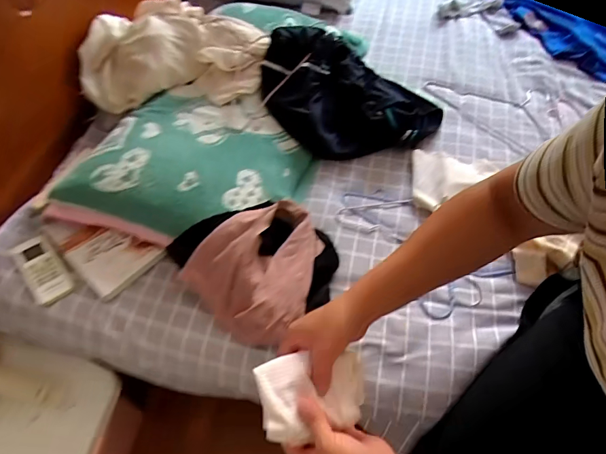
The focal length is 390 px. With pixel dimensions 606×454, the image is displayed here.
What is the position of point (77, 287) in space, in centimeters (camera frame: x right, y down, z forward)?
(-38.7, 10.3, 67.5)

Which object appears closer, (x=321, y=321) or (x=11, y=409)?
(x=321, y=321)

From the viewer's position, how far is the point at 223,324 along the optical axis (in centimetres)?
62.9

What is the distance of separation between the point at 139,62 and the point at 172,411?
80.7cm

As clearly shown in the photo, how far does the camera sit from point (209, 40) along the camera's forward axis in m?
0.849

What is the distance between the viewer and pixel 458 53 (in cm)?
104.8

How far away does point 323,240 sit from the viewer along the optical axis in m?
0.707

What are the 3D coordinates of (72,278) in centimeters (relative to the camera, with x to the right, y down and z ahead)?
(-40.0, 9.0, 68.1)

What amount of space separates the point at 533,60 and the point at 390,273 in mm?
887

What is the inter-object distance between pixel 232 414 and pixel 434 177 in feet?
2.501

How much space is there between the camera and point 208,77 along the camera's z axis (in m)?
0.834

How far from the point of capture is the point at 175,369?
0.636 meters

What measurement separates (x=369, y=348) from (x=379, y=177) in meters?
0.363

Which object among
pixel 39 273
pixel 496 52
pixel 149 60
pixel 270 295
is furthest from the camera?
pixel 496 52

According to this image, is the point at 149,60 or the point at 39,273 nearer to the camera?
the point at 39,273

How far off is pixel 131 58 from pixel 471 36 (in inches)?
35.19

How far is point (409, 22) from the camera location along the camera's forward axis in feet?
3.619

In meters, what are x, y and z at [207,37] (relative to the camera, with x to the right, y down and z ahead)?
(-0.208, -0.414, 0.857)

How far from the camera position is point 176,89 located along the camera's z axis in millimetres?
830

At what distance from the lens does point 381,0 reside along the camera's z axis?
1222mm

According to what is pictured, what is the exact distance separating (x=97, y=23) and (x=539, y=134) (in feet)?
3.234

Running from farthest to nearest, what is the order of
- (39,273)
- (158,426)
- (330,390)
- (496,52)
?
(496,52)
(158,426)
(39,273)
(330,390)

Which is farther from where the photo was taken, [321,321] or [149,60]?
[149,60]
